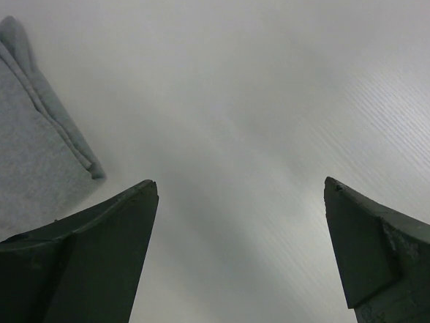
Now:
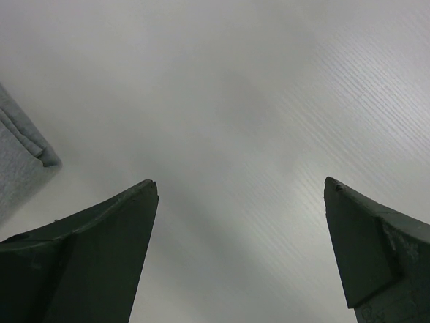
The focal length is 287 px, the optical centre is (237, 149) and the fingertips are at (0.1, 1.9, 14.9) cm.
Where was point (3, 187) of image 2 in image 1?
[56, 195]
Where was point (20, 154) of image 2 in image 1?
[74, 166]
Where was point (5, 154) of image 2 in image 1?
[61, 165]
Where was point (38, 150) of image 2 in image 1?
[88, 164]
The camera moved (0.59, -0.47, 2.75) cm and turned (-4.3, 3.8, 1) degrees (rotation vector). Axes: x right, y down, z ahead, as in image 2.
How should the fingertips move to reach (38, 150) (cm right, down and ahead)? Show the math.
In image 1: (88, 164)
Lens distortion: small
Without the rotation = (88, 164) rotated by (4.3, -3.8, -1) degrees = (63, 145)
Shift in x = 63 - 38 = 25 px
Pixels from centre = 63 - 237 = -174 px
Depth = (focal length * move right - pixels from centre * move ahead) / shift = (287 * 0.59 - (-174) * 2.75) / 25 = (169.33 - (-478.5)) / 25 = 647.83 / 25 = 25.9 cm
Right of the camera: about -18.2 cm
Down from the camera: about 0.1 cm
Offset = (right, down, depth) - fingertips = (-18.2, 0.1, 25.9) - (0.1, 1.9, 14.9) = (-18.3, -1.8, 11.0) cm
Between the fingers? no
